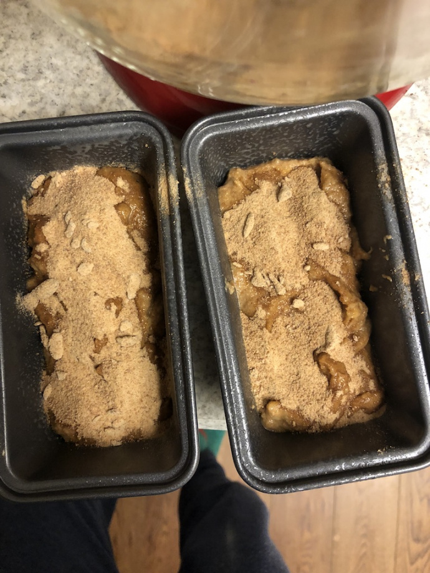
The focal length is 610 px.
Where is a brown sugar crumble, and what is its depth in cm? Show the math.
Pixel: (98, 305)
Edge pixels: (85, 167), (111, 445)
Size in the image = √((111 - 85)² + (445 - 167)²) = 279 px
Real size ≈ 17.5 cm
Distance from the camera = focal length × real size / size in the image = 610 × 17.5 / 279 = 38.3 cm
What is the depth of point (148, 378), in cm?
37.5
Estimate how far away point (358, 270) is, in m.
0.385
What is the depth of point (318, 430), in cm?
36.7
